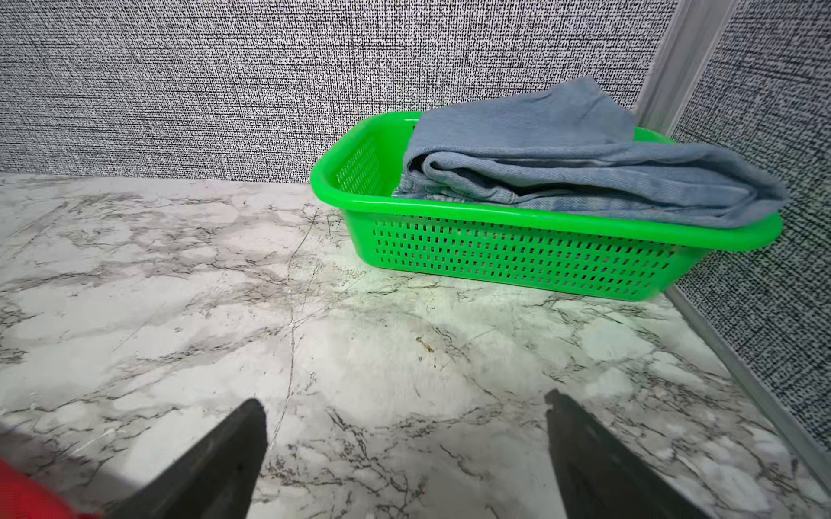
In screen terms, is the folded blue-grey denim garment at column 584, row 157 up or down from the green basket at column 494, row 251?
1) up
2) down
1
Is the end effector positioned to the right of the folded blue-grey denim garment at column 584, row 157?
1) No
2) Yes
1
Hey, the gripper's getting a bit close to the green basket at column 494, row 251 — which way should it scoot sideways to back off?
1) left
2) right
1
